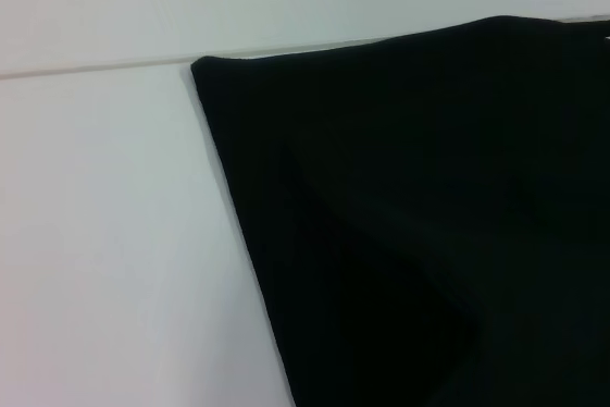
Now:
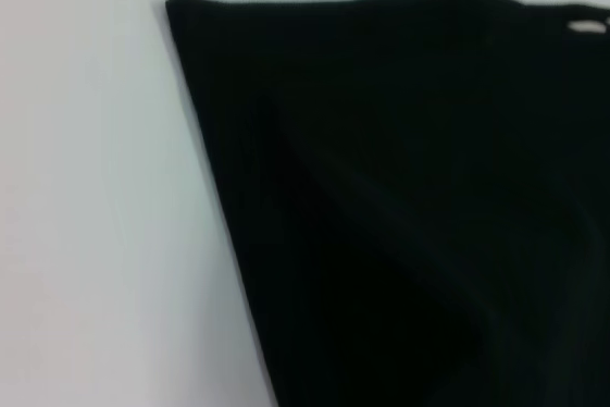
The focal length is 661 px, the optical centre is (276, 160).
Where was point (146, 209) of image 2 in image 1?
out of view
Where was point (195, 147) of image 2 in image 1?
[277, 372]
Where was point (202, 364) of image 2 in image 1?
out of view
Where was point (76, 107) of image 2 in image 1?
[146, 338]
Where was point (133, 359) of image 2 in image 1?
out of view
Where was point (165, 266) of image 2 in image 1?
out of view
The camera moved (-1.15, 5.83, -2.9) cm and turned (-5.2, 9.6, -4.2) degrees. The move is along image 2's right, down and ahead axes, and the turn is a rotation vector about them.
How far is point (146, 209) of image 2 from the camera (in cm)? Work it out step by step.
Match in image 1: out of view, so can't triangulate
Estimated depth ≈ 24.8 cm
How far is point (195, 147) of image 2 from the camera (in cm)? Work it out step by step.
Match in image 1: (277, 372)
Lens distortion: small
With the camera's turn undone = (277, 372) rotated by (5.2, -9.6, 4.2) degrees = (153, 306)
Disparity in y = 306 - 147 = 159 px
Pixels from centre = 306 - 160 = 146 px
Depth = (focal length · move down - pixels from centre · move ahead) / disparity = (661 · 5.83 - 146 · (-2.9)) / 159 = (3853.63 - (-423.4)) / 159 = 4277.03 / 159 = 26.9 cm
